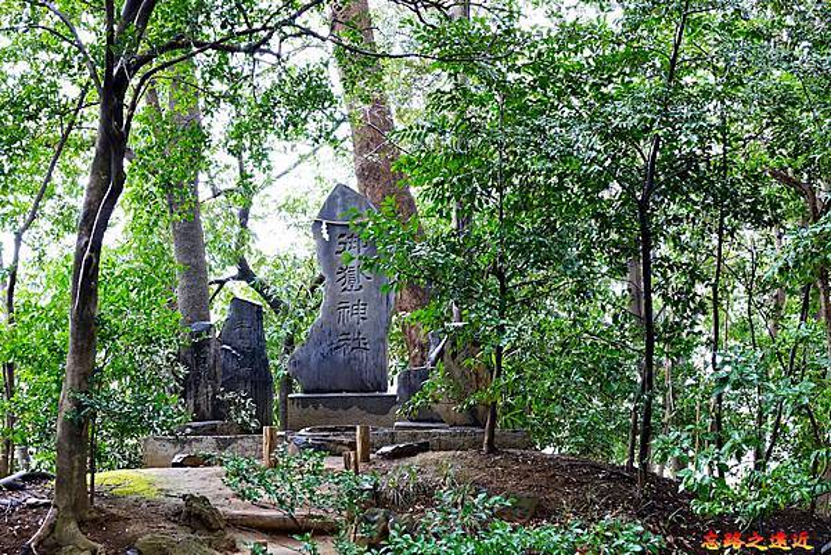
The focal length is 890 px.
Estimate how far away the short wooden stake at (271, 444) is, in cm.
710.9
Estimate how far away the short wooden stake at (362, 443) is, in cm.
740.6
